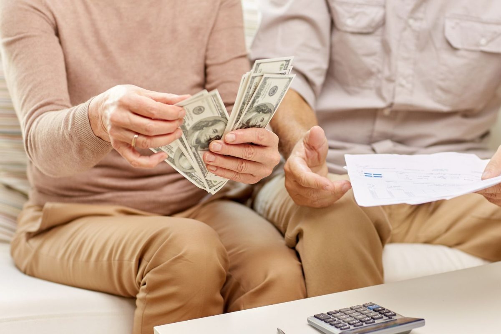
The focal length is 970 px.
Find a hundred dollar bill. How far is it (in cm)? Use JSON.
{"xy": [261, 106], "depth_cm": 125.1}
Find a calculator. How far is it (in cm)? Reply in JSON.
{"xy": [363, 324], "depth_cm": 110.6}
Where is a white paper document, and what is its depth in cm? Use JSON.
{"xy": [425, 177], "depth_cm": 127.5}
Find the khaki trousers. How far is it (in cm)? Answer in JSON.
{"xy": [464, 225], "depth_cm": 155.6}
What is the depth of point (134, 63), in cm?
148.9
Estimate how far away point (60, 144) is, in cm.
130.2
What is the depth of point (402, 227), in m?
1.59
